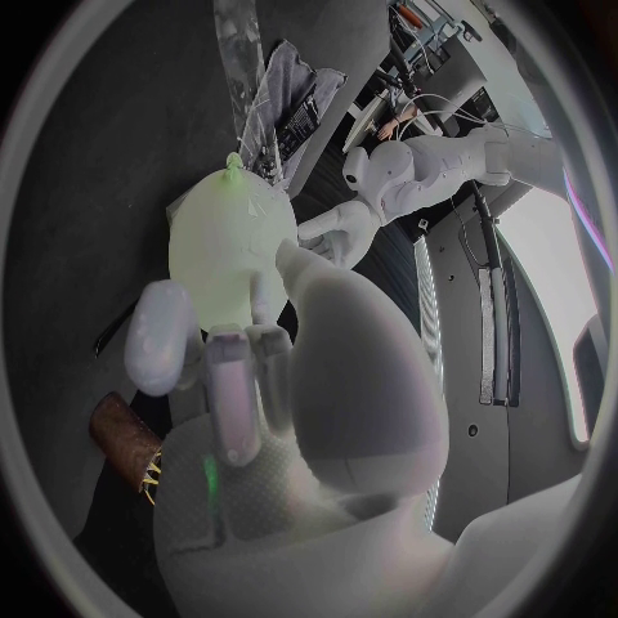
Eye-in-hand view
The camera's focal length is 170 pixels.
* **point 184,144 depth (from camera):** 11.6 cm
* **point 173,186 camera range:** 13.5 cm
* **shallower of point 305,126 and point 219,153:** Point 219,153
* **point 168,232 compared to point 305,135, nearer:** Point 168,232
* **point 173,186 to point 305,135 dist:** 26.4 cm
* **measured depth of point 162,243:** 16.7 cm
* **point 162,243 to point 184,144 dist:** 10.1 cm
